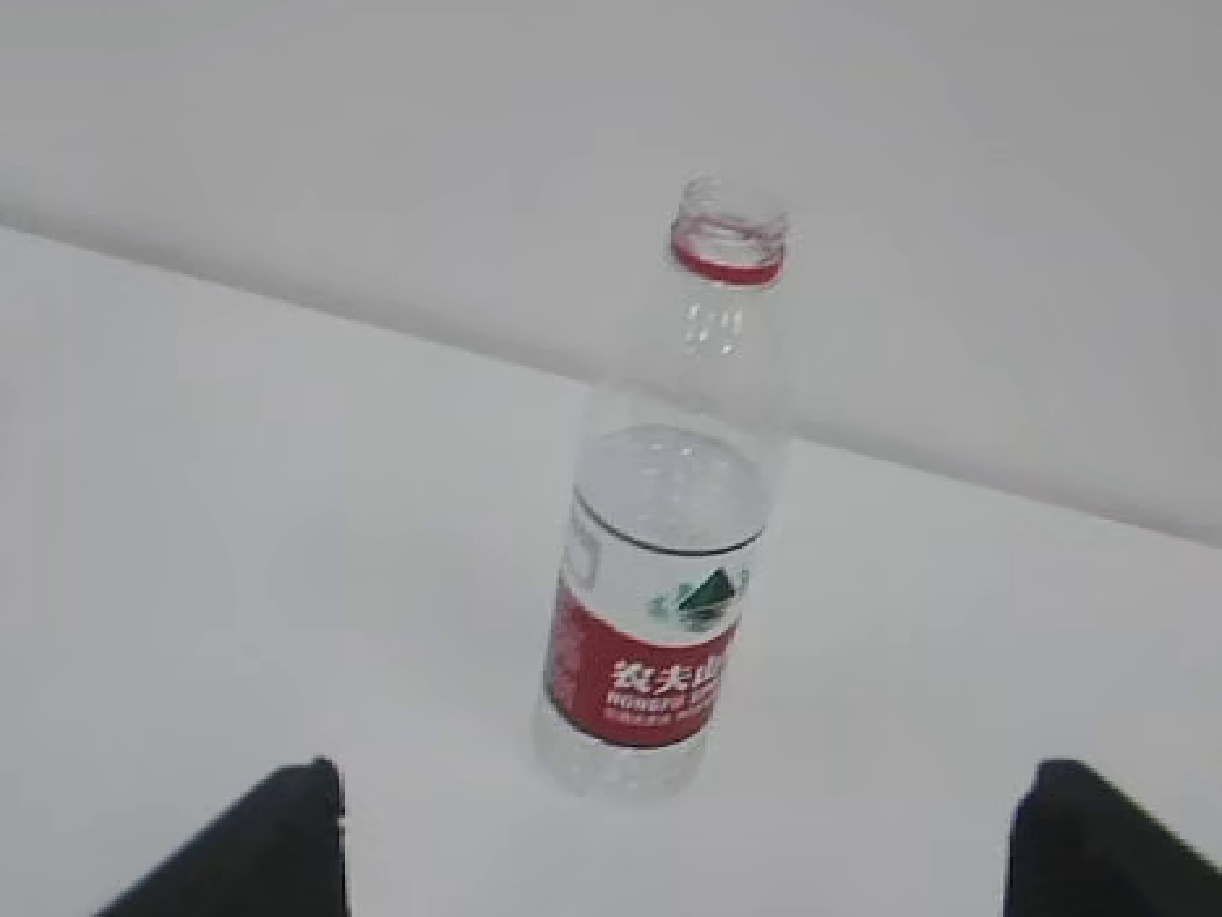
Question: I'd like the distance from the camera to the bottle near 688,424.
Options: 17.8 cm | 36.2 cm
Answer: 36.2 cm

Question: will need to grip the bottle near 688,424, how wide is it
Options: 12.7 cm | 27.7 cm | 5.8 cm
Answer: 5.8 cm

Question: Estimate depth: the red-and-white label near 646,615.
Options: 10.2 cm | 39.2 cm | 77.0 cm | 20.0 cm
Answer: 39.2 cm

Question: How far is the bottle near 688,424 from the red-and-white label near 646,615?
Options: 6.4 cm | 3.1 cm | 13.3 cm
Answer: 6.4 cm

